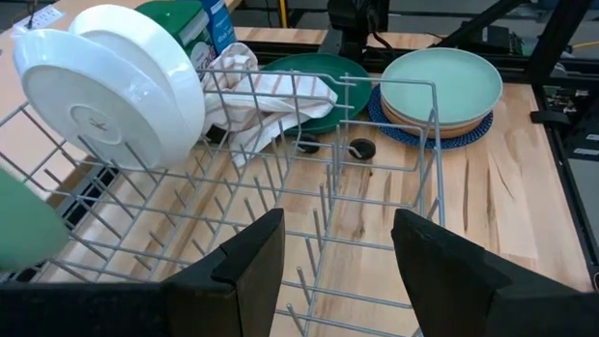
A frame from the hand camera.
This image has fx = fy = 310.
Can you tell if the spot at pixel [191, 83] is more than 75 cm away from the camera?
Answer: no
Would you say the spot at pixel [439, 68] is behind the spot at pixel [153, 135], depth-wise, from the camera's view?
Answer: yes
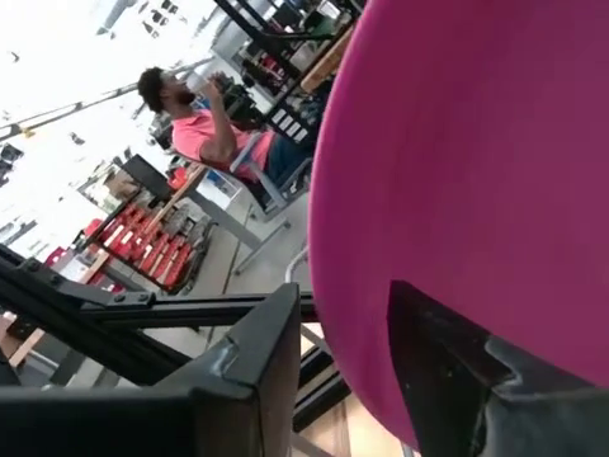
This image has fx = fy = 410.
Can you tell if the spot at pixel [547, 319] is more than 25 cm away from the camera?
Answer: no
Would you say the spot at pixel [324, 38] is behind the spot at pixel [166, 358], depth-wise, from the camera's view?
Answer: yes
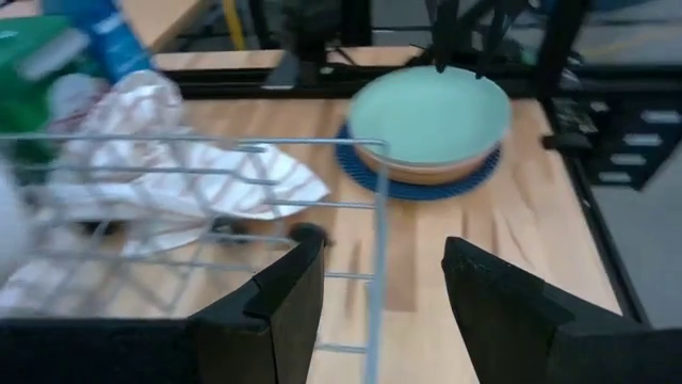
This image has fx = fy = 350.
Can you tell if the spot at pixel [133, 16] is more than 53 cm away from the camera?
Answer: yes
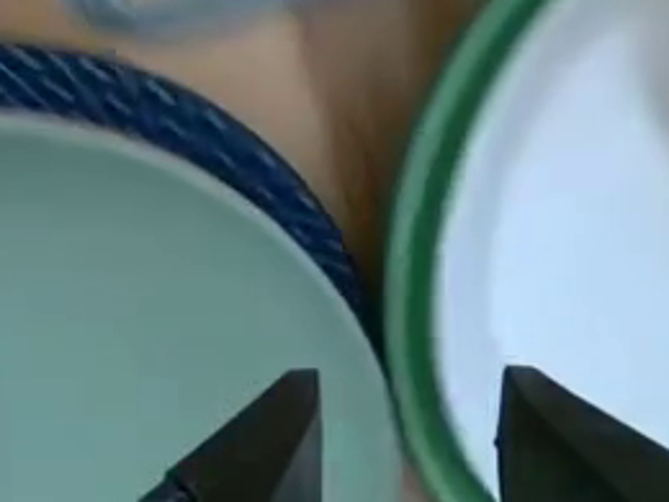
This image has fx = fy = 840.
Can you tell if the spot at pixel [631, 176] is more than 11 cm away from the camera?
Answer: yes
